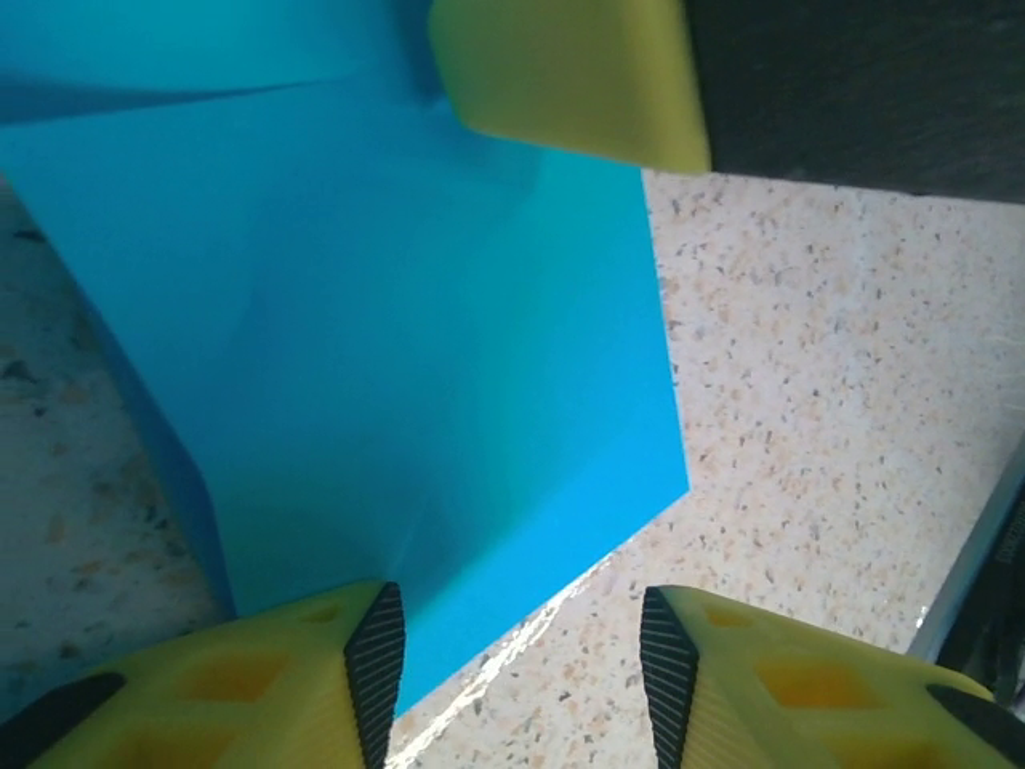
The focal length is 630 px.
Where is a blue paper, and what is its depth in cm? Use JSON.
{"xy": [381, 316], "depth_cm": 9.0}
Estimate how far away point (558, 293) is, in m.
0.111
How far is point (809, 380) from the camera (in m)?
0.173
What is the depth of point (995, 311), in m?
0.274
